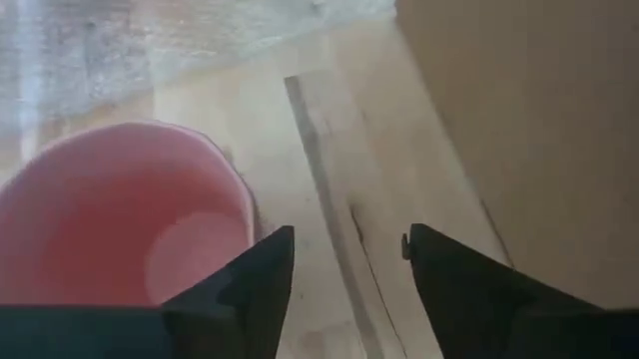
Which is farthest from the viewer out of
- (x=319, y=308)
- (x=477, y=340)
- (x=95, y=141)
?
(x=319, y=308)

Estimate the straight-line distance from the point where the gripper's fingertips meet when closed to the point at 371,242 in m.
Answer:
0.094

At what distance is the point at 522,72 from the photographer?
5.56 inches

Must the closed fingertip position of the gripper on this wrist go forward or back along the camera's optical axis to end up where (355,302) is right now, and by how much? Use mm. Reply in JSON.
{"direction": "forward", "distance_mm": 78}

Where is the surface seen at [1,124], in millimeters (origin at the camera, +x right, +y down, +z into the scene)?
(-217, -38, 218)

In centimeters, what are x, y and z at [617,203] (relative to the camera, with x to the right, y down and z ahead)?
(10.9, 0.9, 11.8)

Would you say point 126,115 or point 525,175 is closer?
point 525,175

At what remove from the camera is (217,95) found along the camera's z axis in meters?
0.226

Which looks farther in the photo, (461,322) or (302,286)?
(302,286)

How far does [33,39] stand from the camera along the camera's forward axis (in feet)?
0.772

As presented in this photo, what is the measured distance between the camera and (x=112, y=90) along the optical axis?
0.225 metres

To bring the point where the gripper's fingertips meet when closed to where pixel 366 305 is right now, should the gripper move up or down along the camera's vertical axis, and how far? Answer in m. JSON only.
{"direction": "down", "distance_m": 0.054}

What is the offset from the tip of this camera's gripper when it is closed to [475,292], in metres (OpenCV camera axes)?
(0.022, 0.005, -0.041)

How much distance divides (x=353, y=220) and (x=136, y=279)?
130mm

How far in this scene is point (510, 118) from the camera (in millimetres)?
158

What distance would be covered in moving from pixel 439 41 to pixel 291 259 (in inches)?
6.74

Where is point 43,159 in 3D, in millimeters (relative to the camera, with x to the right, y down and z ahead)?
(-105, -8, 121)

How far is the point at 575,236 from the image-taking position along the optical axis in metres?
0.140

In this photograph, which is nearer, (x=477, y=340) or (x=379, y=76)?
(x=477, y=340)

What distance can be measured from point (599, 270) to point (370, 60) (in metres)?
0.184

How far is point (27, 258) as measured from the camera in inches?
4.94

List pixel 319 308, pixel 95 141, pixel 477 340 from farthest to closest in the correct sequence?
pixel 319 308, pixel 95 141, pixel 477 340

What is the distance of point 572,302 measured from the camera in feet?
0.189

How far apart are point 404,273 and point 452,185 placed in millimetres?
66

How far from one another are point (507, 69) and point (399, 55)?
10.6 centimetres

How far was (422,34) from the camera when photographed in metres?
0.216

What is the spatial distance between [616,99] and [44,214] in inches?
8.53
